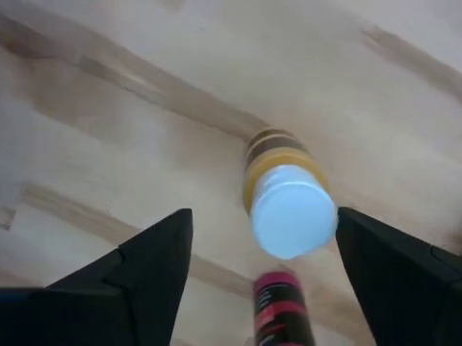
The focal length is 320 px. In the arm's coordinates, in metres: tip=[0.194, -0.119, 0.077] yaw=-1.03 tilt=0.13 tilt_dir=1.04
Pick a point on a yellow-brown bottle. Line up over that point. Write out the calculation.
Yellow-brown bottle: pixel (282, 178)
Going straight down, the gripper lands at: (272, 223)
Offset right in the picture ~ 0.003 m
Offset up in the picture ~ 0.018 m
Picture right, in the arm's axes = (cos(yaw), sin(yaw)) = (cos(-1.03), sin(-1.03)) = (0.515, -0.857)
Picture up, in the arm's axes = (-sin(yaw), cos(yaw)) = (0.857, 0.515)
Move = offset right * picture right + offset up * picture up = 0.003 * (0.515, -0.857) + 0.018 * (0.857, 0.515) = (0.017, 0.007) m
Target = tip + move = (0.194, -0.119) + (0.017, 0.007) = (0.211, -0.112) m
Distance to move = sqrt(0.017**2 + 0.007**2) = 0.018 m
Already lined up (within 0.02 m)? 0.018 < 0.02, so yes
